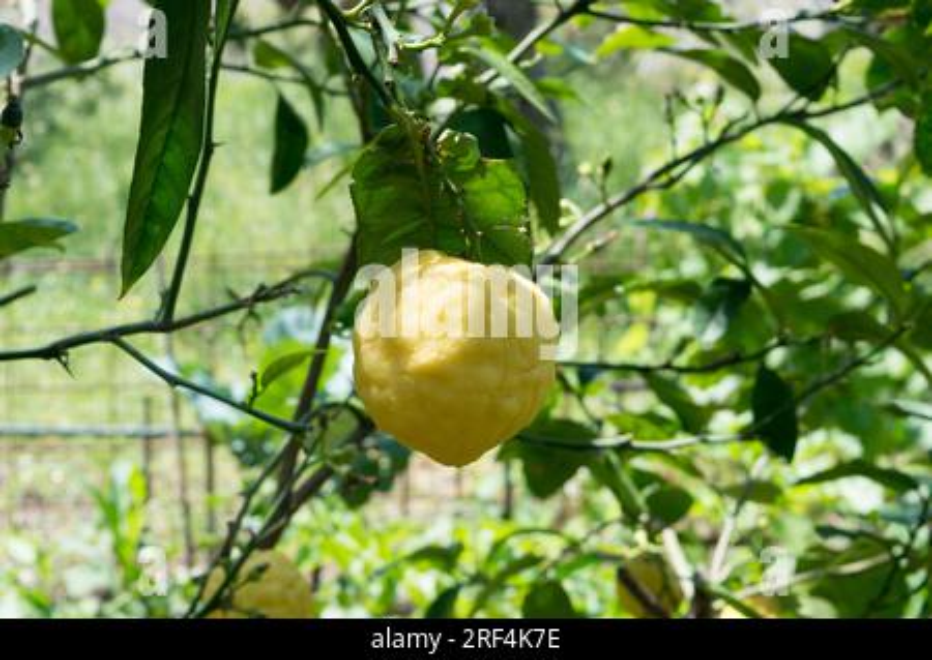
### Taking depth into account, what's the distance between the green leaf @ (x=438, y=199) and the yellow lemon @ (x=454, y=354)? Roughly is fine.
About 86 millimeters.

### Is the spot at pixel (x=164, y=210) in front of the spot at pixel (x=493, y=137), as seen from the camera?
Yep.

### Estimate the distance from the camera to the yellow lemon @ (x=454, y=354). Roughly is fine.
About 832 millimeters.

